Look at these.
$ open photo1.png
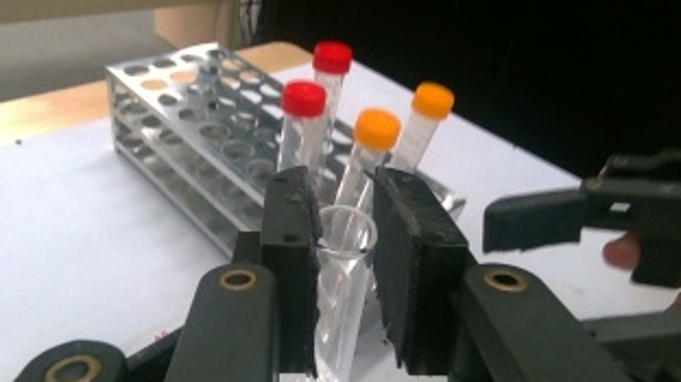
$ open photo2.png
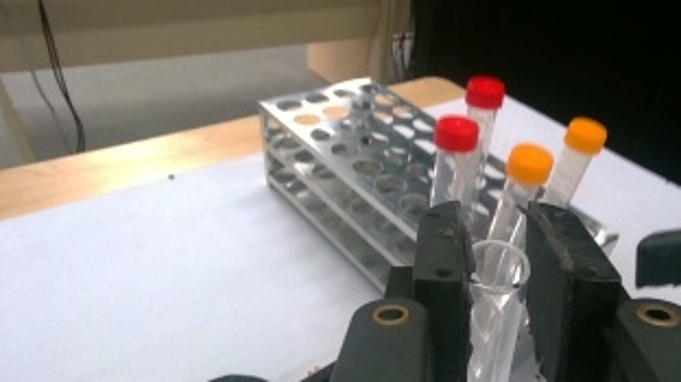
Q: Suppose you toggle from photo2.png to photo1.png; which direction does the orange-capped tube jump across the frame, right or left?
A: left
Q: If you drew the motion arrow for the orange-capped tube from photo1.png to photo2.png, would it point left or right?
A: right
